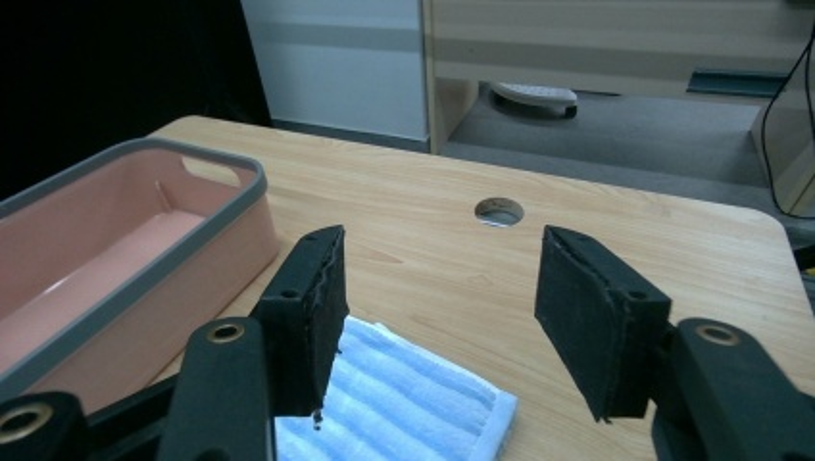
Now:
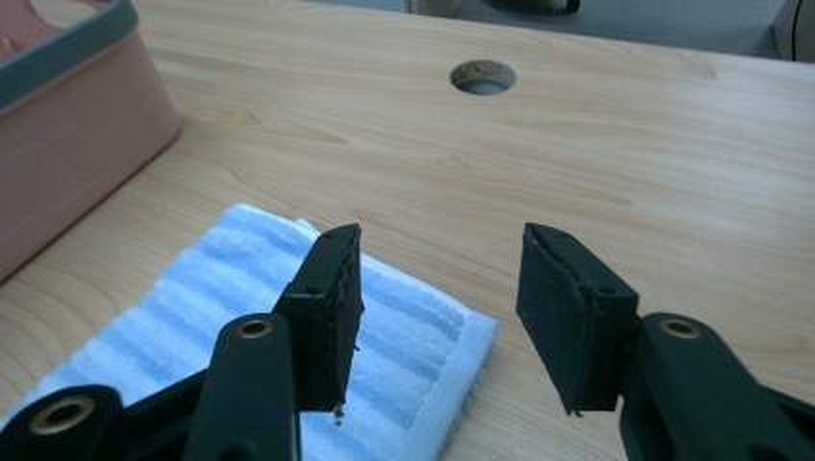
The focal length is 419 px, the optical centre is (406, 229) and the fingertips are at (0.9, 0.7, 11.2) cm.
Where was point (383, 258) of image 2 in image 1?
[435, 352]
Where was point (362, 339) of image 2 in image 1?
[428, 408]
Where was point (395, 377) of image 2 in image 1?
[453, 434]
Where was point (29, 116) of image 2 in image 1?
[206, 253]
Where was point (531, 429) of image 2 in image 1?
out of view
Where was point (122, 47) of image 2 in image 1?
[258, 203]
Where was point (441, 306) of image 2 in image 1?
[480, 387]
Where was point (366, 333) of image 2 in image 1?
[430, 404]
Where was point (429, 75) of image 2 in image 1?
[459, 209]
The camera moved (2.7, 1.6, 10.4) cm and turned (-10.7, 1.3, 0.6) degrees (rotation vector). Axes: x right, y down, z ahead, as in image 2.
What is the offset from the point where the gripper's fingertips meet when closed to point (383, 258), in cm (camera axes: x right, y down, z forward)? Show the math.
Match in image 1: (435, 352)
Lens distortion: small
Corrected for the turn = (435, 352) rotated by (10.7, -1.3, -0.6) degrees = (425, 270)
Shift in x = 425 - 383 = 42 px
Pixels from centre = 425 - 406 = 19 px
Depth = (focal length * move right - pixels from centre * move ahead) / shift = (419 * 2.7 - 19 * 10.4) / 42 = (1131.3 - 197.6) / 42 = 933.7 / 42 = 22.2 cm
Right of the camera = (x - centre x) * depth / focal length = (383 - 406) * 22.2 / 419 = -1.2 cm
Down from the camera = (y - centre y) * depth / focal length = (258 - 229) * 22.2 / 419 = 1.5 cm
Offset = (right, down, depth) - fingertips = (-1.2, 1.5, 22.2) - (0.9, 0.7, 11.2) = (-2.1, 0.8, 11.0) cm
Between the fingers? no
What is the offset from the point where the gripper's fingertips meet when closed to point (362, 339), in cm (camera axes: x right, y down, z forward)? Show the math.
Match in image 1: (428, 408)
Lens distortion: small
Corrected for the turn = (428, 408) rotated by (10.7, -1.3, -0.6) degrees = (419, 321)
Shift in x = 419 - 362 = 57 px
Pixels from centre = 419 - 406 = 13 px
Depth = (focal length * move right - pixels from centre * move ahead) / shift = (419 * 2.7 - 13 * 10.4) / 57 = (1131.3 - 135.2) / 57 = 996.1 / 57 = 17.5 cm
Right of the camera = (x - centre x) * depth / focal length = (362 - 406) * 17.5 / 419 = -1.8 cm
Down from the camera = (y - centre y) * depth / focal length = (339 - 229) * 17.5 / 419 = 4.6 cm
Offset = (right, down, depth) - fingertips = (-1.8, 4.6, 17.5) - (0.9, 0.7, 11.2) = (-2.7, 3.9, 6.3) cm
Between the fingers? no
